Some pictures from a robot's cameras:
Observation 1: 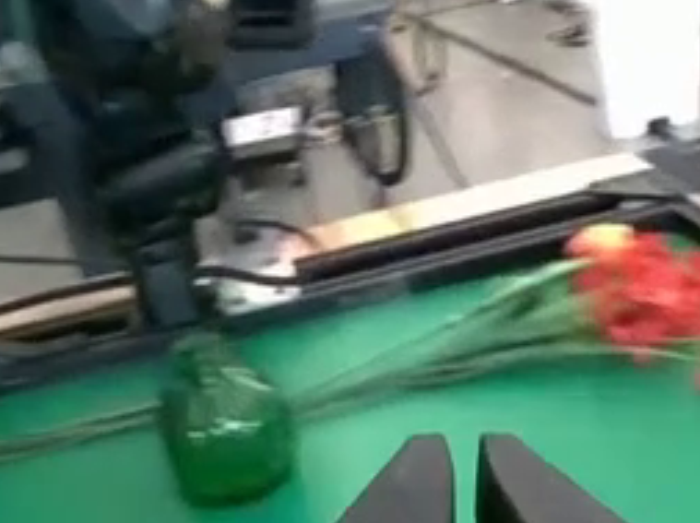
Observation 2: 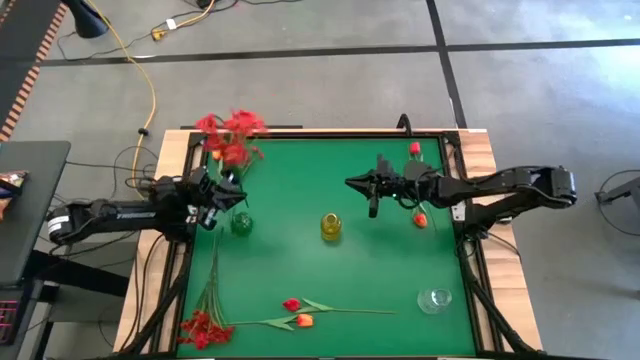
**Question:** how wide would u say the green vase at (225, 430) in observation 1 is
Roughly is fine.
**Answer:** 0.07 m

